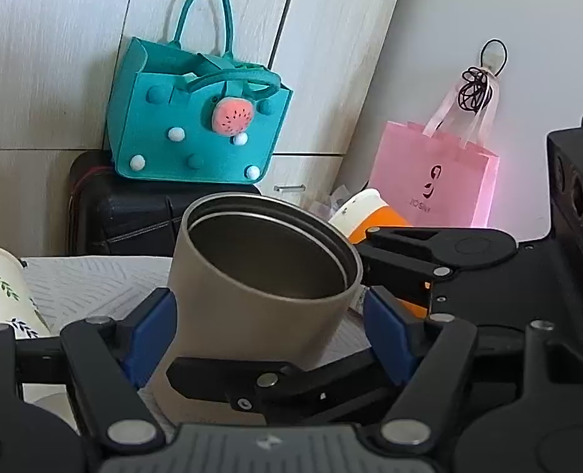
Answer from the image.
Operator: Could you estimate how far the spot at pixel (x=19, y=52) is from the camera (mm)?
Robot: 663 mm
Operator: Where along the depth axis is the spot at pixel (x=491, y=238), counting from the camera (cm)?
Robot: 20.9 cm
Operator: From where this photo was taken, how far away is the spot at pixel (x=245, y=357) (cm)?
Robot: 17.0 cm
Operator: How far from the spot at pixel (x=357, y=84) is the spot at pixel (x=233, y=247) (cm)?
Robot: 108.2 cm
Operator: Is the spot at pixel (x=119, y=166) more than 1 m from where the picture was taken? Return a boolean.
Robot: false
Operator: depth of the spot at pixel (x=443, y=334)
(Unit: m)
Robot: 0.098 m
